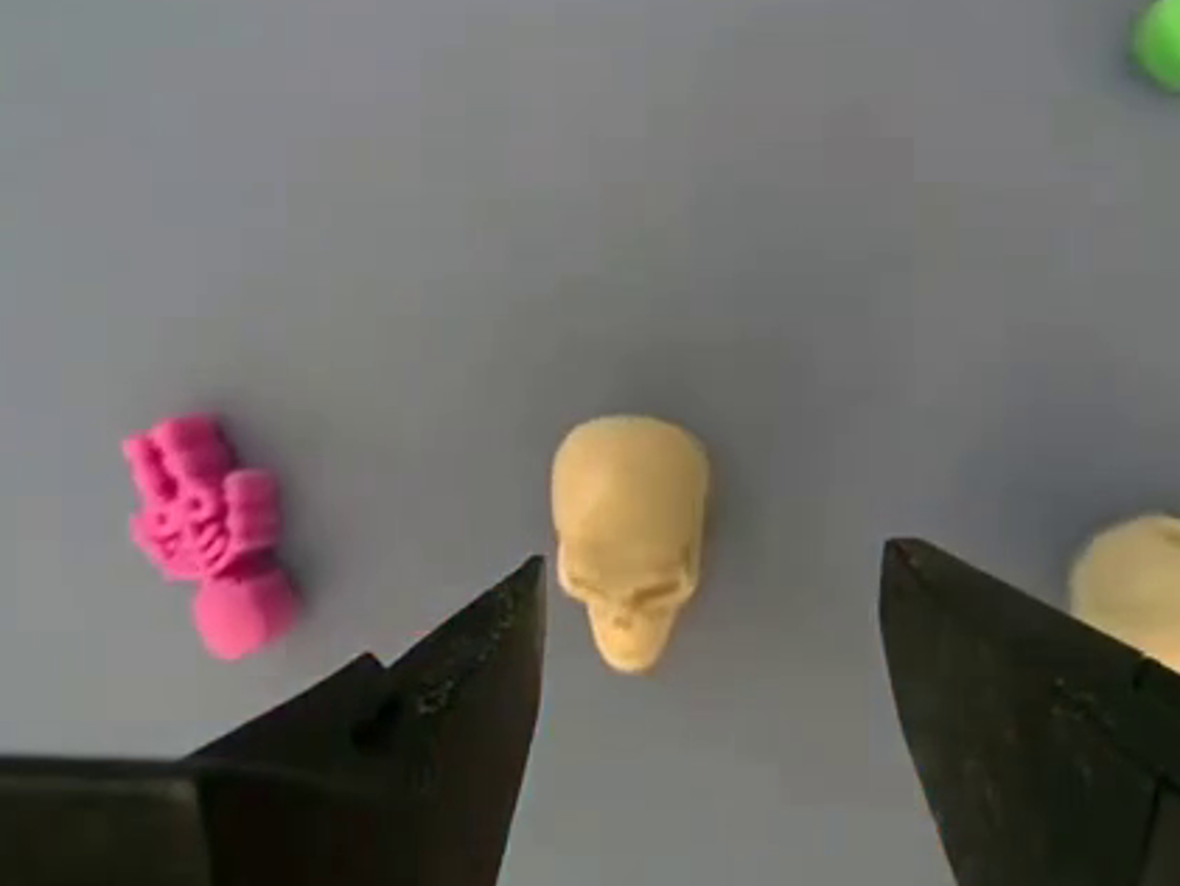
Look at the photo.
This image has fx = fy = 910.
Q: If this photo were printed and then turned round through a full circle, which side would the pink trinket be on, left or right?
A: left
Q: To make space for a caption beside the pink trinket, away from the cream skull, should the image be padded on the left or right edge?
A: left
